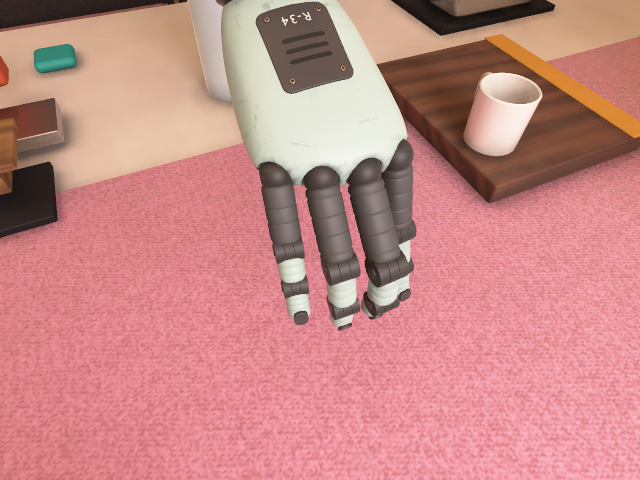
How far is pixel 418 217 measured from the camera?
0.544 m

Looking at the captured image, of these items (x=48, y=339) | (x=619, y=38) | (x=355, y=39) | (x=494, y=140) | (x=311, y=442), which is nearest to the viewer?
(x=355, y=39)

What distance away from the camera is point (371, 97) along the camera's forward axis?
18.0 cm

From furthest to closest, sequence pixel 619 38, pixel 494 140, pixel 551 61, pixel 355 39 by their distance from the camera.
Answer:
pixel 619 38
pixel 551 61
pixel 494 140
pixel 355 39

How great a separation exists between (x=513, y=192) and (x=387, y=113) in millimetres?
452

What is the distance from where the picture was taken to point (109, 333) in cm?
43.2

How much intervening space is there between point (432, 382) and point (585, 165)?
42.9cm

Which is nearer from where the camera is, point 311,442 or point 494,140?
point 311,442

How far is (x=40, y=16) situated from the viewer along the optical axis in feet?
4.550

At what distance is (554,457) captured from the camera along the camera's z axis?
36.3cm

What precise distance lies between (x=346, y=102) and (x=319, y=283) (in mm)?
321

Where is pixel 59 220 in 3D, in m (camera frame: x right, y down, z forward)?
(-0.347, -0.026, 0.532)

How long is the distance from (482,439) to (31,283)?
1.703ft

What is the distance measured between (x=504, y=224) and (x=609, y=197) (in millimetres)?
175

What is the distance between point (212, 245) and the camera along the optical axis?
509 mm

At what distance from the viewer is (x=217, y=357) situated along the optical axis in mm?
417

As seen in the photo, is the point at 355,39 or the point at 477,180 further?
the point at 477,180

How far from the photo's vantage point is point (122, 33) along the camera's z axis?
0.885 meters

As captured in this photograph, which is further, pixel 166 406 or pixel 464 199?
pixel 464 199

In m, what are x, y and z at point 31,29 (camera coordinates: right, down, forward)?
(-0.644, -0.470, 0.891)

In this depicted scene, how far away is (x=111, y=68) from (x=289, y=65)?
783 mm

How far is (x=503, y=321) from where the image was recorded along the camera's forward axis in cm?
44.7

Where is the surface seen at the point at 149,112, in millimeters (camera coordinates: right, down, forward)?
(-299, -224, 700)
